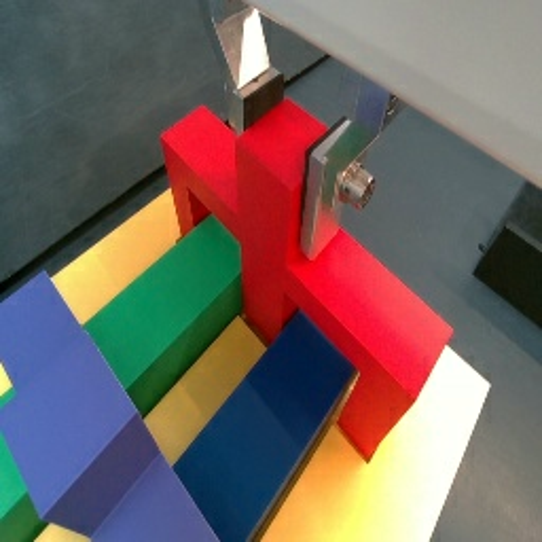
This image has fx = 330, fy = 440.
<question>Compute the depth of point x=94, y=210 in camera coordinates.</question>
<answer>It's 0.300 m away.</answer>
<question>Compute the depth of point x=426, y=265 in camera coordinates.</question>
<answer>It's 0.305 m away.</answer>
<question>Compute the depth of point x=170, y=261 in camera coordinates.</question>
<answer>It's 0.186 m away.</answer>
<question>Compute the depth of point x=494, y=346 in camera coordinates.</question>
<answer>It's 0.270 m away.</answer>
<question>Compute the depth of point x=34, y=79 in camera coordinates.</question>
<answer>It's 0.270 m away.</answer>
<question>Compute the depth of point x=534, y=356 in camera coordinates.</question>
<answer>It's 0.267 m away.</answer>
